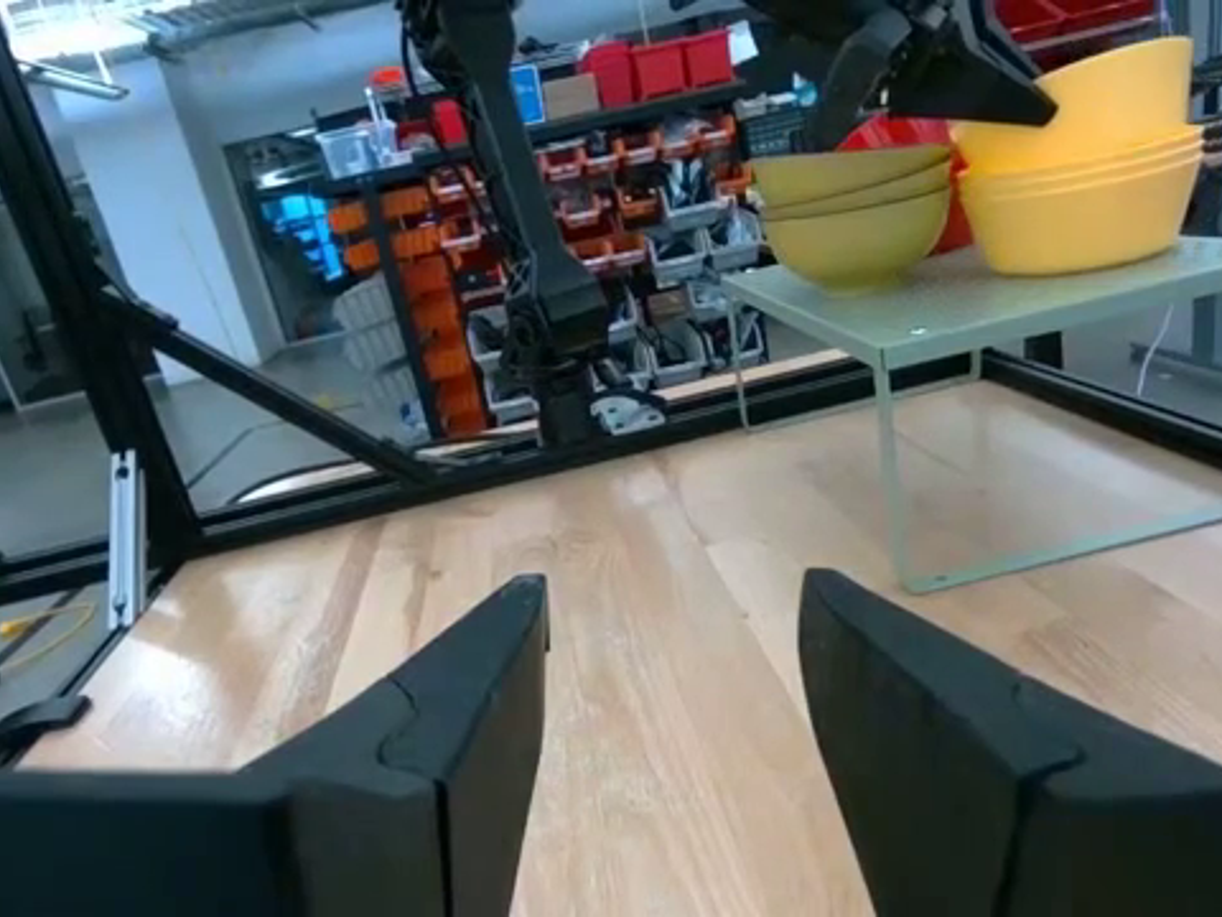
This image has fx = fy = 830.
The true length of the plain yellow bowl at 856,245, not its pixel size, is 0.09m.
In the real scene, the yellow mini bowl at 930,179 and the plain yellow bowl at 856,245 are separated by 0.05m, point to point.
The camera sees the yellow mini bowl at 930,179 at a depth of 0.46m.
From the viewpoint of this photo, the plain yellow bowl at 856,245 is 0.47m away.
